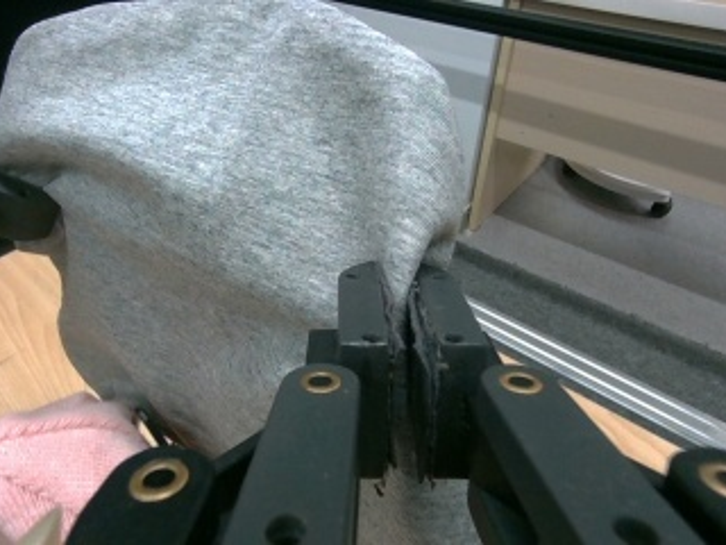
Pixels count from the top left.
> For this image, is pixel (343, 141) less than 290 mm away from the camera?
yes
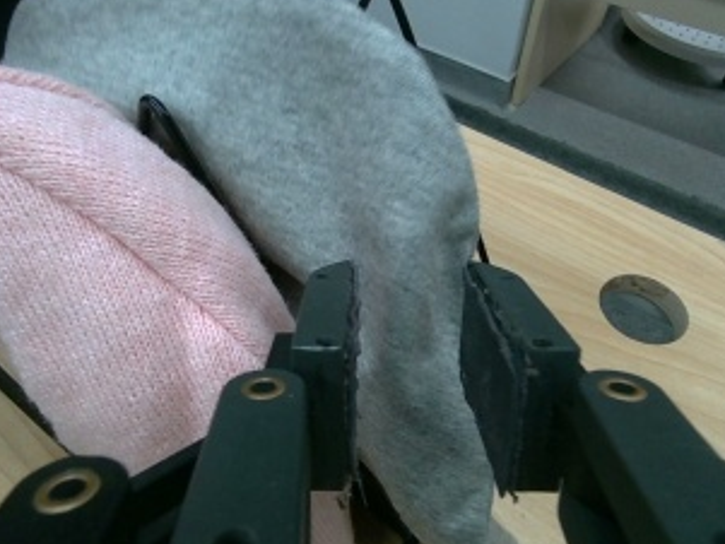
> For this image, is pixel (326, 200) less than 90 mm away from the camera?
no
